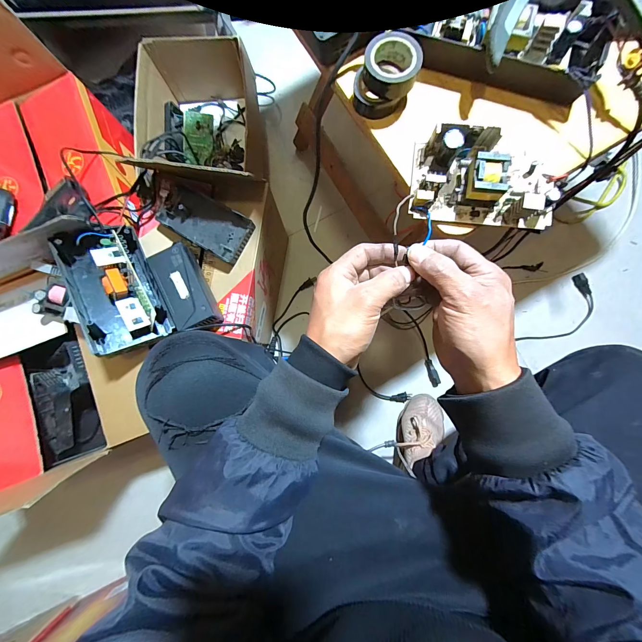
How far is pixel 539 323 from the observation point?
2.596 ft

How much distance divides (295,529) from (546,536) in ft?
0.749

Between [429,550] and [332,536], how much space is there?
10.4 centimetres

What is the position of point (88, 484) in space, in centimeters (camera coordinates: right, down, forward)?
(-65.2, 45.8, 82.6)

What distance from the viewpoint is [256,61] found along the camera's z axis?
0.914 metres

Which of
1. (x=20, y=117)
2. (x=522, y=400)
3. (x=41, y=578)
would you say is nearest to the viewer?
(x=522, y=400)

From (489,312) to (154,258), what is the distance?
1.713 ft

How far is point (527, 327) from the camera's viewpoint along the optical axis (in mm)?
790

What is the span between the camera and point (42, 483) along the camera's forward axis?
0.544 meters

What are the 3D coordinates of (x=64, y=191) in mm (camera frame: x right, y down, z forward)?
(-476, -239, 546)

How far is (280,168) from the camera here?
876 mm

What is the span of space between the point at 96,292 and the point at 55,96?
44.4 centimetres

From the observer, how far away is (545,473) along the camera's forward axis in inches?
8.59

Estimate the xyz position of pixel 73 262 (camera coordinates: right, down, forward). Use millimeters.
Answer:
(-426, -101, 508)

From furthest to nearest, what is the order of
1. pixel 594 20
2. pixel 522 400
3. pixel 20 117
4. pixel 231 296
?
pixel 20 117 > pixel 231 296 > pixel 594 20 > pixel 522 400

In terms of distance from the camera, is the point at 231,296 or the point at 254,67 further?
the point at 254,67

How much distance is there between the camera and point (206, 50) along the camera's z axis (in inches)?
29.02

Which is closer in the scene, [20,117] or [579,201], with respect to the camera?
[20,117]

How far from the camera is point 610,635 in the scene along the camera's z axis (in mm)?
205

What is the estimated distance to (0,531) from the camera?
812 mm

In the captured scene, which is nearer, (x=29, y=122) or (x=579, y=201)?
(x=29, y=122)

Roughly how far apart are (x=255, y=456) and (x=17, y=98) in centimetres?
88.9

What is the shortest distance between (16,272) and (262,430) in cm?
64.7
